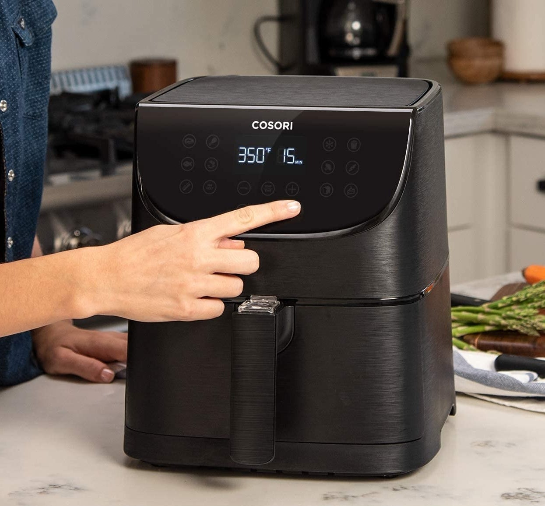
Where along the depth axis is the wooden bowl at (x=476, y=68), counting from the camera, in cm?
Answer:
334 centimetres
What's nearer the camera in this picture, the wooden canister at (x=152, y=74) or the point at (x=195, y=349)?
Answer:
the point at (x=195, y=349)
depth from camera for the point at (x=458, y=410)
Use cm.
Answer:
140 centimetres
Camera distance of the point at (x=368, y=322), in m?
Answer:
1.24 metres
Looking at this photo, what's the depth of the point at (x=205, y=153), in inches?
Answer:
49 inches
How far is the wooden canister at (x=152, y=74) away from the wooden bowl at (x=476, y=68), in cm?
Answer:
83 centimetres
